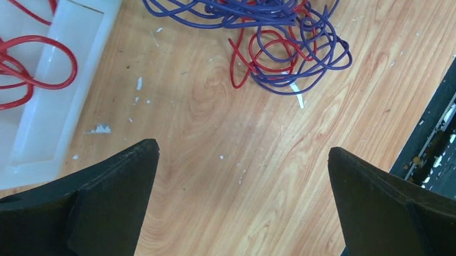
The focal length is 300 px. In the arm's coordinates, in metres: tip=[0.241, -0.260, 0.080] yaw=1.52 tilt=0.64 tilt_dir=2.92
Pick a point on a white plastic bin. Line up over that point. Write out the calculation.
White plastic bin: at (6, 144)
Where the gripper would land: (231, 115)
Gap right in the picture ≈ -0.131 m
Gap up in the picture ≈ -0.006 m
Picture right, in the arm's axes = (cos(yaw), sin(yaw)) = (cos(1.52), sin(1.52)) = (0.051, 0.999)
Picture up, in the arm's axes = (-sin(yaw), cos(yaw)) = (-0.999, 0.051)
Move = gap right × picture right + gap up × picture up = -0.131 × (0.051, 0.999) + (-0.006) × (-0.999, 0.051) = (-0.001, -0.131) m
Target = tip + move = (0.241, -0.260) + (-0.001, -0.131) = (0.240, -0.391) m
Length of the move = √((-0.001)² + (-0.131)²) = 0.131 m
Already lined up (within 0.02 m)? 0.131 ≥ 0.02, so no
